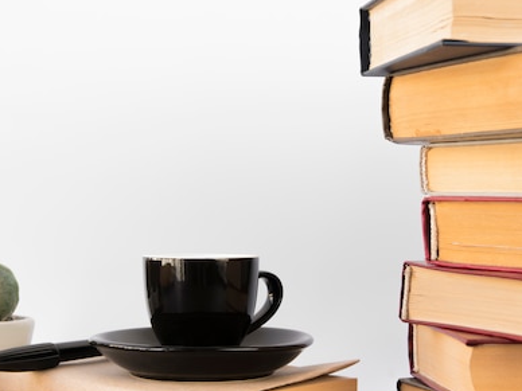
[request] Does the spot at 4,249 appear deeper in the image than the black coffee cup at 207,298?
[reply] yes
[request] What depth would a depth sensor at the camera report for the black saucer at 201,358, in mm?
[reply] Depth: 928 millimeters.
[request] Measure how far the black pen at 35,356 and the black coffee cup at 207,298 are from each other. (in mm)
[reply] Roughly 120 millimeters in a straight line.
[request] How far is the black pen at 35,356 from where the picture was taken, in mm?
[reply] The camera is 988 millimeters from the black pen at 35,356.
